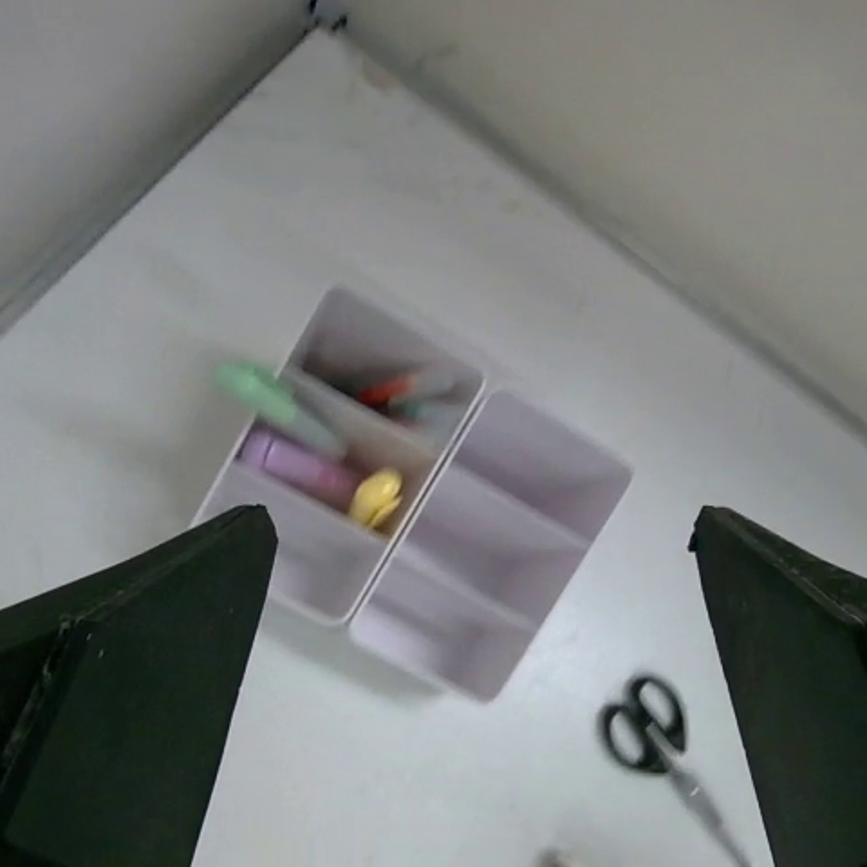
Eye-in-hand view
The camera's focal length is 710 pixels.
The tray at (463, 661) is positioned to the gripper's left.
The separation between the fingertips and the green highlighter at (259, 385) measures 195 mm.
